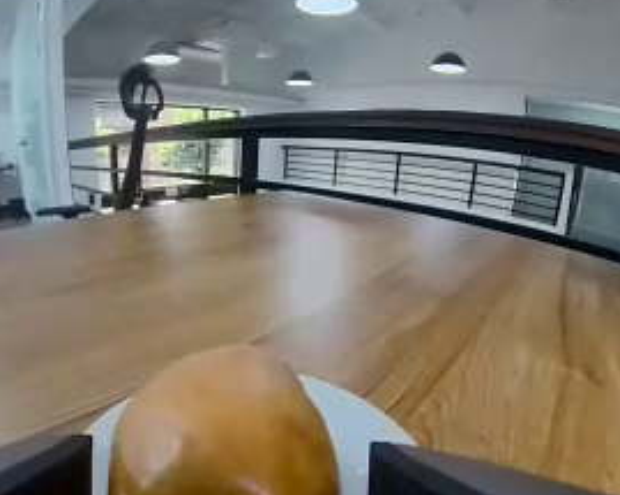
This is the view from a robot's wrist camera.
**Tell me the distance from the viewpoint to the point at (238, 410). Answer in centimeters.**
Roughly 8 centimeters

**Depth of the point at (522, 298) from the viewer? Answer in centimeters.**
Roughly 37 centimeters

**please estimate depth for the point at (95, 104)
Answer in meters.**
Roughly 3.95 meters

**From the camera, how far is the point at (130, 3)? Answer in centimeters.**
Roughly 368 centimeters

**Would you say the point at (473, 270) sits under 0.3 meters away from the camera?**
No

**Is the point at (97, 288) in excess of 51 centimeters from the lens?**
No

